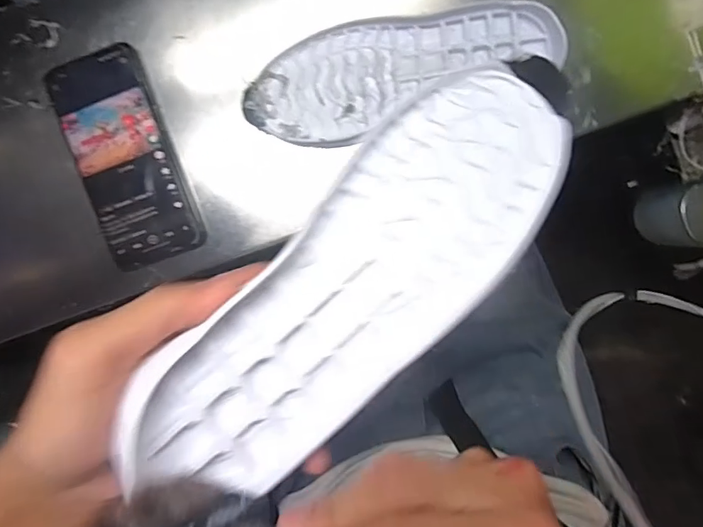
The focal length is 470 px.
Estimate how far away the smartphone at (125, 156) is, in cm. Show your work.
Opposite edges: (85, 55), (163, 259)
True size parallel to the image plane ≈ 16.7 cm
Apparent size = √((163 − 85)² + (259 − 55)²) = 218 px
Distance from the camera = focal length × true size ÷ apparent size = 470 × 16.7 ÷ 218 = 36.0 cm
